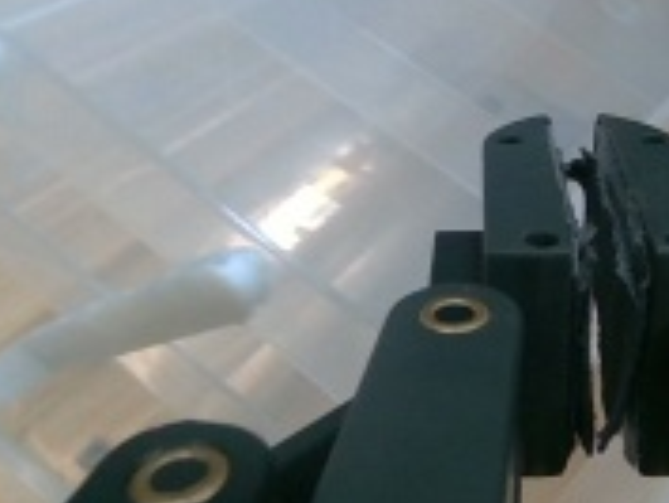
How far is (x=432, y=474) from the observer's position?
2.21 inches

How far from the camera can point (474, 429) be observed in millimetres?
60

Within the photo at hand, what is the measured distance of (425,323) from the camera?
7.4cm

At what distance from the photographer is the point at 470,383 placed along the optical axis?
0.065 meters

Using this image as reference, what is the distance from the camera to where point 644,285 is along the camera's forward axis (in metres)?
0.079
